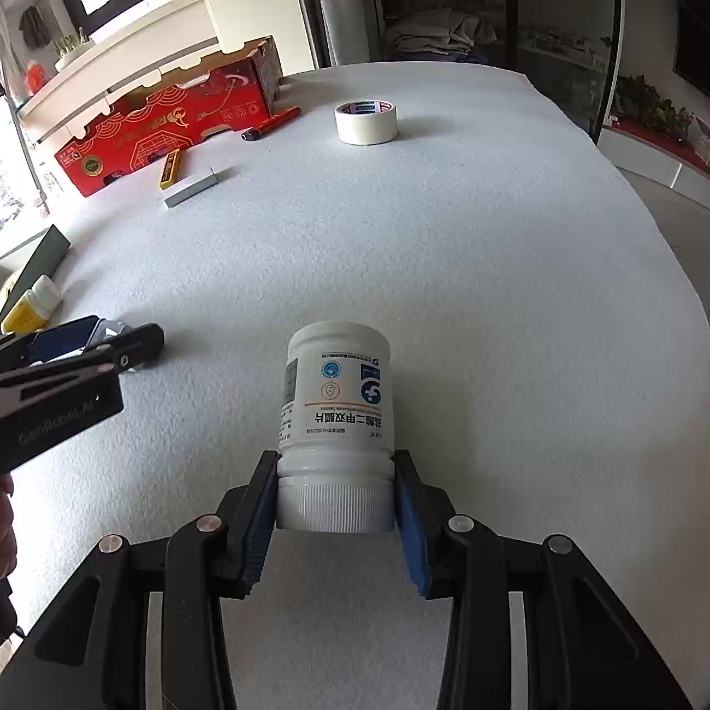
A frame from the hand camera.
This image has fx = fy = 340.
check: width of the white pill bottle at (336, 415) < 7 centimetres? Not visible? Then just say 'skip'.
Yes.
